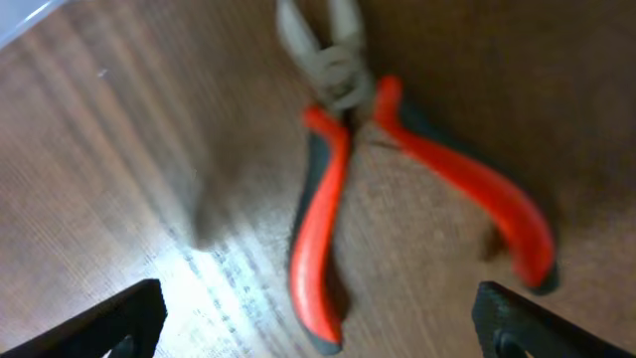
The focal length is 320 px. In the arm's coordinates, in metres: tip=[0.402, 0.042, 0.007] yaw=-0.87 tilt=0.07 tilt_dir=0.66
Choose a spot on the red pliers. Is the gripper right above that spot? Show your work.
Red pliers: pixel (320, 200)
Where the gripper would land: (314, 279)
Offset right in the picture ≈ 0.002 m
Offset up in the picture ≈ 0.027 m
Picture right, in the arm's axes = (cos(yaw), sin(yaw)) = (cos(-0.87), sin(-0.87)) = (0.645, -0.764)
Picture up, in the arm's axes = (-sin(yaw), cos(yaw)) = (0.764, 0.645)
Move = offset right * picture right + offset up * picture up = 0.002 * (0.645, -0.764) + 0.027 * (0.764, 0.645) = (0.022, 0.016) m
Goal = tip + move = (0.402, 0.042) + (0.022, 0.016) = (0.424, 0.058) m
Distance to move = sqrt(0.022^2 + 0.016^2) = 0.027 m
Lined up (within 0.02 m)? 0.027 >= 0.02, so no
